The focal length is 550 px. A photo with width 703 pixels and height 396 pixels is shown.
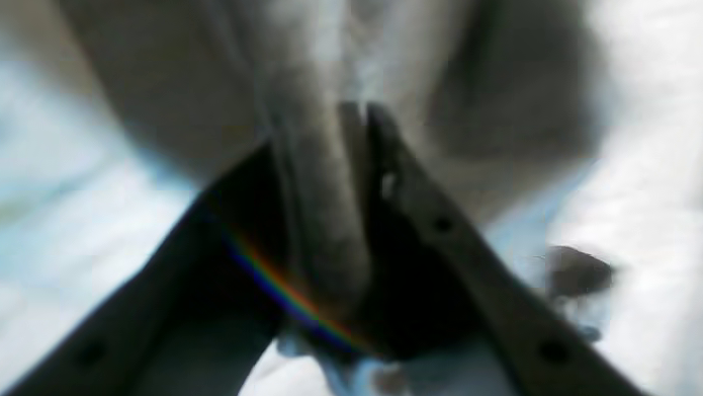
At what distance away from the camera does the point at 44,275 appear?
0.169 metres

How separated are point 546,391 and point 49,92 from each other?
0.515 feet

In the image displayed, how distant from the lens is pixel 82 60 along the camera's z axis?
0.163 m

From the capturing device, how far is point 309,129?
96 mm

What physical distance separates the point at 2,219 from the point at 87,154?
30 millimetres

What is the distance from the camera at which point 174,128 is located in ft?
0.617

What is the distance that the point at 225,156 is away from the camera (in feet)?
0.647

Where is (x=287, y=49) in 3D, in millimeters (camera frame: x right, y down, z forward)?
(-11, -26, 95)

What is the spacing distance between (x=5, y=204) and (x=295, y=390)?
152 millimetres

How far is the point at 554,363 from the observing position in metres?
0.065

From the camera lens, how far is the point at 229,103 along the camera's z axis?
195mm

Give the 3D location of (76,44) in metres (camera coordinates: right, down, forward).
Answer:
(-0.083, -0.046, 0.160)

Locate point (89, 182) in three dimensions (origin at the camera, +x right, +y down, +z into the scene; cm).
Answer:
(-8.4, -0.5, 17.3)

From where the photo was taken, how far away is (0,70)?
14.9cm

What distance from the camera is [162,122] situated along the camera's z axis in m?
0.184
